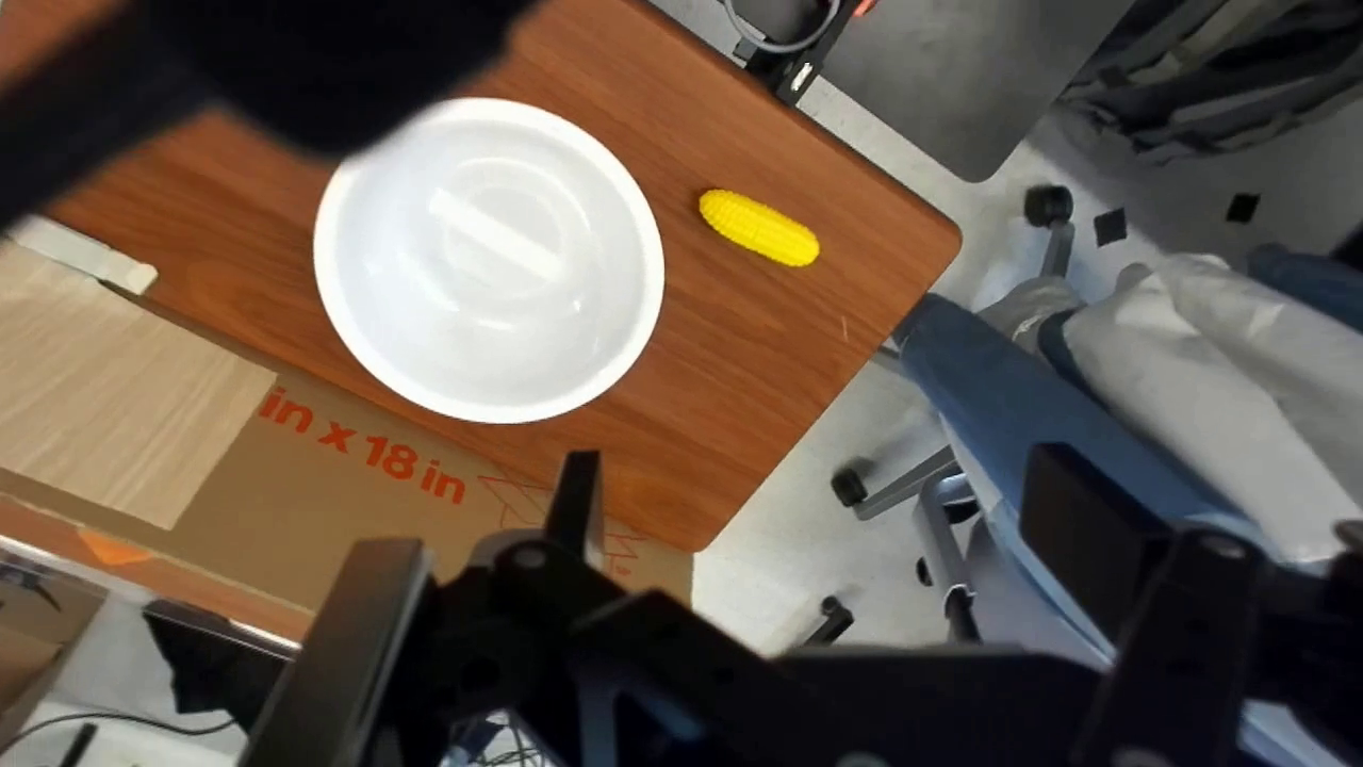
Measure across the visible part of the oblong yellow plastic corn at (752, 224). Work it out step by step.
Physical span ≈ 8.9 cm
Edges: (700, 198), (816, 257)
Span in pixels = √((816 - 700)² + (257 - 198)²) = 130 px
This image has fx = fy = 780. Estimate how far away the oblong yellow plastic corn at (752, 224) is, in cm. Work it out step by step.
Depth = focal length × physical span / span in pixels = 780 × 8.9 / 130 = 53.4 cm
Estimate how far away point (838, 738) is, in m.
0.074
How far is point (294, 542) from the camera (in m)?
0.496
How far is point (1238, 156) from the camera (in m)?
1.366
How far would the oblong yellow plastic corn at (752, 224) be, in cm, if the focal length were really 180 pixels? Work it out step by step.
Depth = focal length × physical span / span in pixels = 180 × 8.9 / 130 = 12.3 cm
